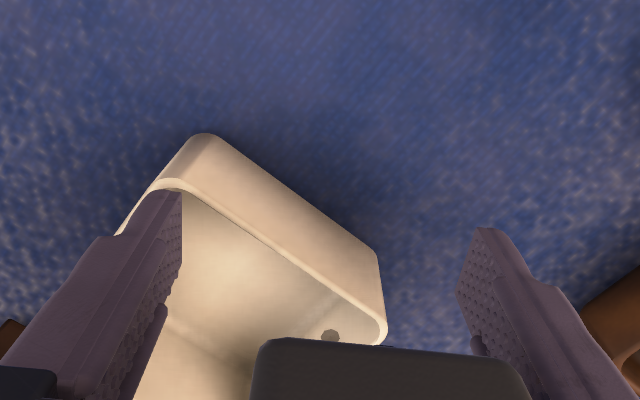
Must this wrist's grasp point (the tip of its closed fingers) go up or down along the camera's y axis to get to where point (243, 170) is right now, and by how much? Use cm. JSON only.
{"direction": "up", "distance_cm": 2.6}

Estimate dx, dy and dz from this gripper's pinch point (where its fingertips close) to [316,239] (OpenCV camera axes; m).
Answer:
(-0.003, 0.000, 0.022)

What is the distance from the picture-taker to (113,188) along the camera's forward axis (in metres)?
0.205

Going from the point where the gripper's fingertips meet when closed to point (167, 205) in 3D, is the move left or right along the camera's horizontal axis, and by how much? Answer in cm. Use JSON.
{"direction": "left", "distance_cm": 4.7}

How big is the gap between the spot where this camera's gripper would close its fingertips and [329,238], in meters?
0.030

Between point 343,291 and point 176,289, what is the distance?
0.098 meters

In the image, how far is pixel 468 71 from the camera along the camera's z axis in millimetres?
179

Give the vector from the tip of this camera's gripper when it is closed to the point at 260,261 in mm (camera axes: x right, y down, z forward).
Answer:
(-29, 13, 59)

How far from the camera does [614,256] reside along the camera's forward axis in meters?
0.214

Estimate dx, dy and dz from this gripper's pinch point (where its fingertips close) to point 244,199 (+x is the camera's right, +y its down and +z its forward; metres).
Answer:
(-0.028, -0.015, 0.007)

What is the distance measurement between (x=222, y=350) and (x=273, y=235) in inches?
4.27

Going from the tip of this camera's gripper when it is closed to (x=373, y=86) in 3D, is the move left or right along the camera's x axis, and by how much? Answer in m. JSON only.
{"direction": "right", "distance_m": 0.019}

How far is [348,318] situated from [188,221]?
0.268 feet

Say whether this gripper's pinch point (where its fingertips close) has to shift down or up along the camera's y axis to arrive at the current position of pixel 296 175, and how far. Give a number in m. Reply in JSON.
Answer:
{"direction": "up", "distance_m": 0.025}

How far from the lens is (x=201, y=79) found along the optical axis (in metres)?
0.183

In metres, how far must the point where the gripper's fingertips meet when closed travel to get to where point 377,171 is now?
0.054

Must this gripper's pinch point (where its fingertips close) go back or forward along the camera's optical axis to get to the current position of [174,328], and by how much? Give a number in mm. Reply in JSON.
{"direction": "forward", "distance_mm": 74}

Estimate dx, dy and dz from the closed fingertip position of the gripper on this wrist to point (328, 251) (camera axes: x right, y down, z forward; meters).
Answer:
(0.001, 0.005, 0.021)

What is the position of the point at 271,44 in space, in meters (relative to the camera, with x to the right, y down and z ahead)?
(-0.018, -0.058, 0.176)

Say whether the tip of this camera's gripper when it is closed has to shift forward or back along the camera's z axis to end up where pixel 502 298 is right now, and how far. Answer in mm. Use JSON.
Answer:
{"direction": "back", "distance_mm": 33}
